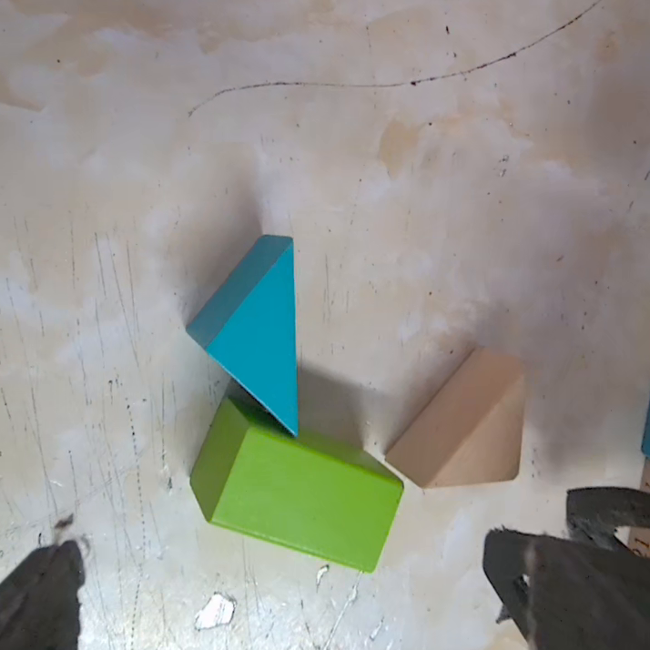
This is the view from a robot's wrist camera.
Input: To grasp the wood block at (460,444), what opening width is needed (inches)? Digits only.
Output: 1.9
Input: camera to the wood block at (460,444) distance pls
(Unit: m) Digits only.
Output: 0.213
